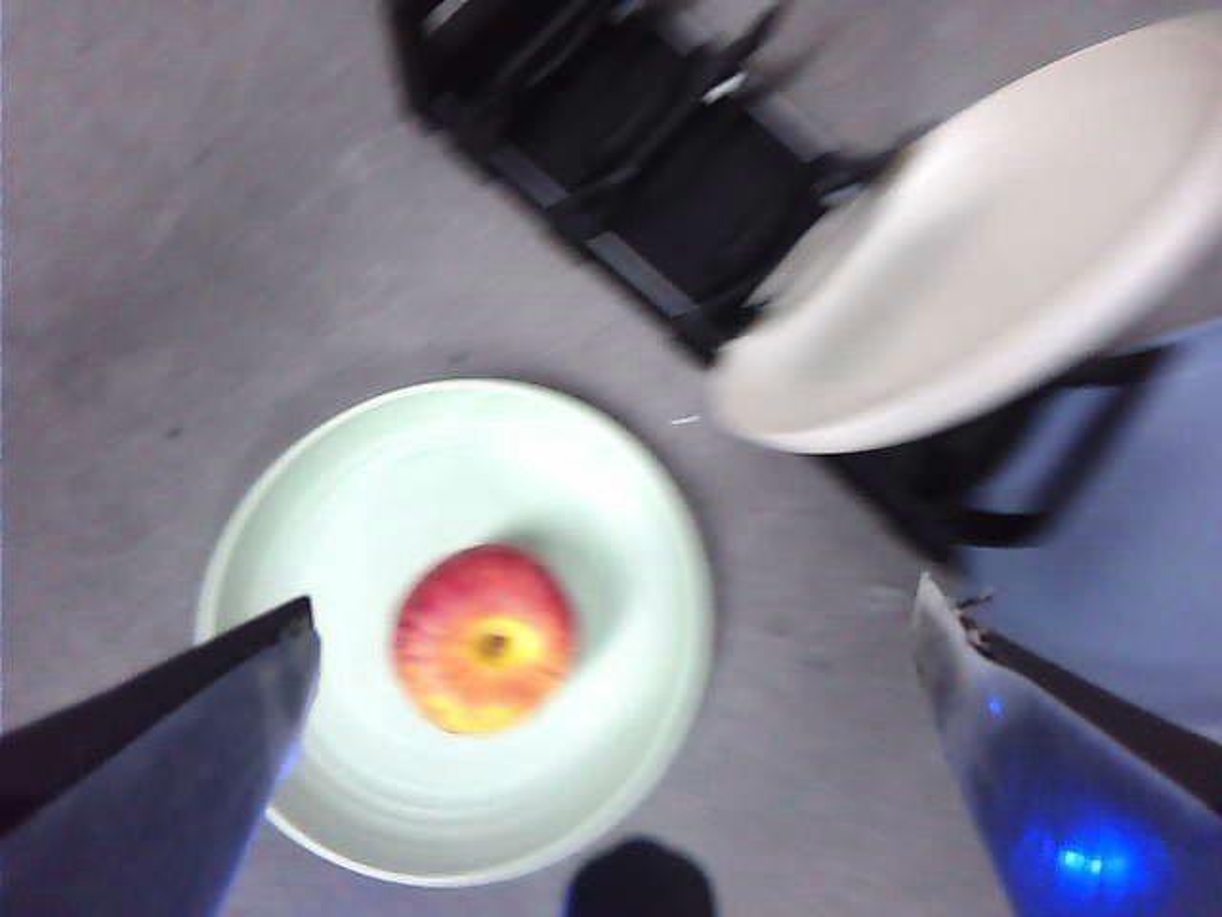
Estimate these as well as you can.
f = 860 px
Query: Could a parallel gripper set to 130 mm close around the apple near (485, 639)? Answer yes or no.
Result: yes
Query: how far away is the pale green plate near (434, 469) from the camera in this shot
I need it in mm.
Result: around 375 mm
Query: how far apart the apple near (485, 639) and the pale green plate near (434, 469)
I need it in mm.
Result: around 95 mm
